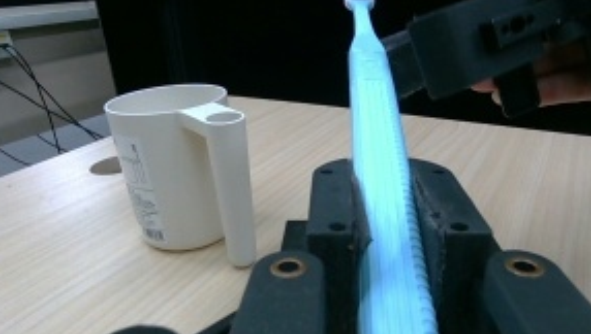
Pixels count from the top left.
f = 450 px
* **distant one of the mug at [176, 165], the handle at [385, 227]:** The mug
